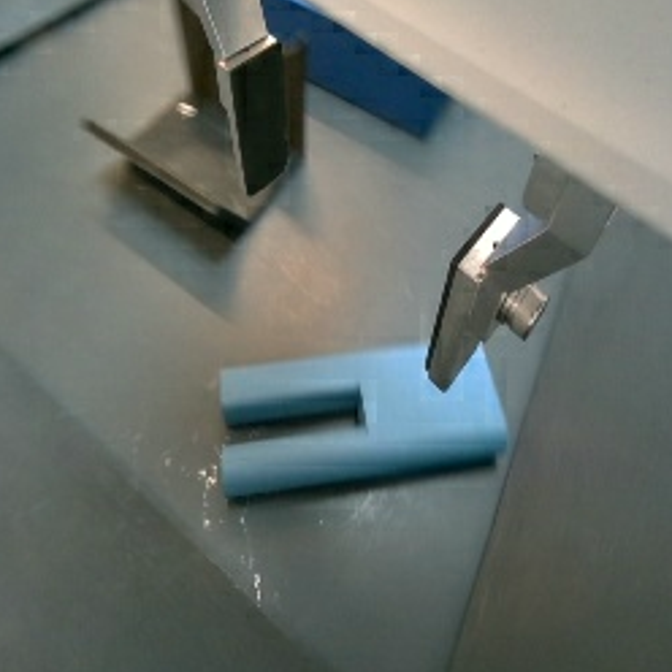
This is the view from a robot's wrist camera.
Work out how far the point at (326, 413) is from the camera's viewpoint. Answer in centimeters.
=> It's about 24.1 cm away.
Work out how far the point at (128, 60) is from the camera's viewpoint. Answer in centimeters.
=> It's about 38.9 cm away.
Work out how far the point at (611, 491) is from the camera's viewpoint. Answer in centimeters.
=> It's about 20.0 cm away.
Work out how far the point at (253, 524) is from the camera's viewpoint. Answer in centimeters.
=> It's about 21.3 cm away.
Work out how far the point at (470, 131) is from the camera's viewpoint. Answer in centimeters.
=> It's about 37.2 cm away.
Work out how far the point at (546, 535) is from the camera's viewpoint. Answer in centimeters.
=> It's about 19.5 cm away.
